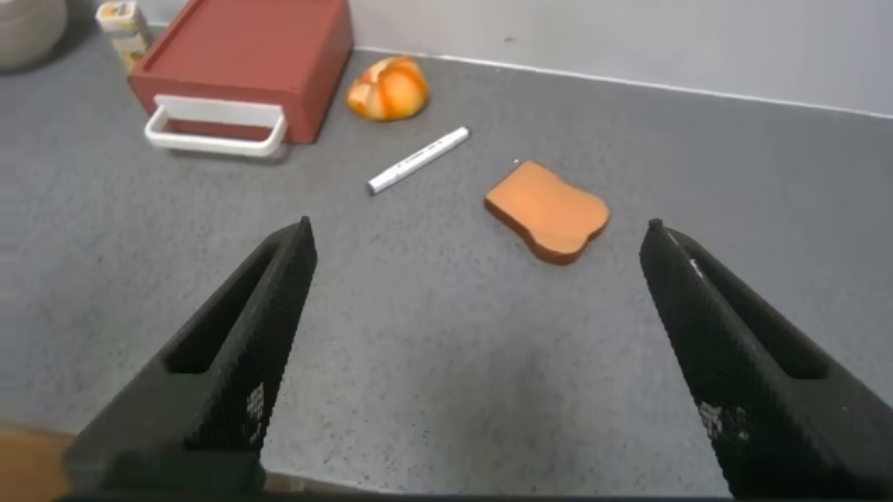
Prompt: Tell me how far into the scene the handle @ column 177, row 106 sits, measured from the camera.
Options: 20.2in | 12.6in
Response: 20.2in

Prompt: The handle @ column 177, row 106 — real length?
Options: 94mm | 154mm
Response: 154mm

